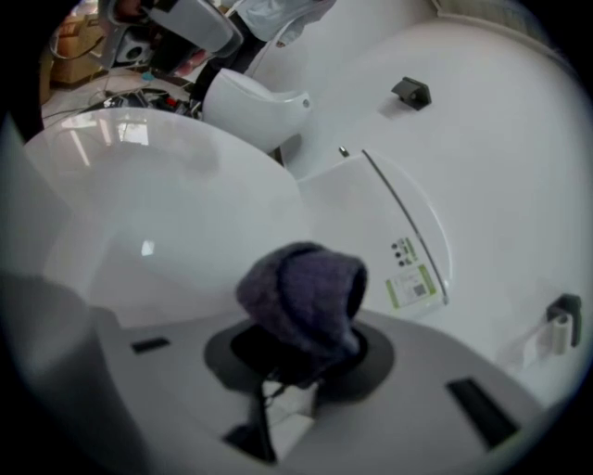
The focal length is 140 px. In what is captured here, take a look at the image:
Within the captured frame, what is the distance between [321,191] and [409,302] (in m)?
0.284

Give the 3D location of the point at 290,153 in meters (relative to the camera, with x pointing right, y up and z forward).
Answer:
(-0.076, 0.732, 1.153)

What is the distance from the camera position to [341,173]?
30.4cm

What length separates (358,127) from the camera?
682 mm

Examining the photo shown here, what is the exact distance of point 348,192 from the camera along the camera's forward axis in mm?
285

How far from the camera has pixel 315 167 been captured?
879 mm

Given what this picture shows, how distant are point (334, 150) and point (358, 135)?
173 mm

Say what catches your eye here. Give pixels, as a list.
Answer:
- lid (149, 195)
- cloth (306, 292)

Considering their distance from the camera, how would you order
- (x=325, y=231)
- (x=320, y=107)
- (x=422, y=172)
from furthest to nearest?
(x=320, y=107) → (x=422, y=172) → (x=325, y=231)

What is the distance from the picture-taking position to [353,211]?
27.2 centimetres

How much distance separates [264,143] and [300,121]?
266 millimetres

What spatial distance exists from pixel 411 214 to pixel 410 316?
6.72 inches

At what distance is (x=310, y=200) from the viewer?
33.1cm

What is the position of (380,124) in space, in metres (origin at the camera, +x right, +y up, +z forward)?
(0.440, 0.596, 0.577)

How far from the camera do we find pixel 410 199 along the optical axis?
0.700 ft

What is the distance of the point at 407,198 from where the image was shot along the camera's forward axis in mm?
218

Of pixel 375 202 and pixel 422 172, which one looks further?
pixel 422 172

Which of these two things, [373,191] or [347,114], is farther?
[347,114]
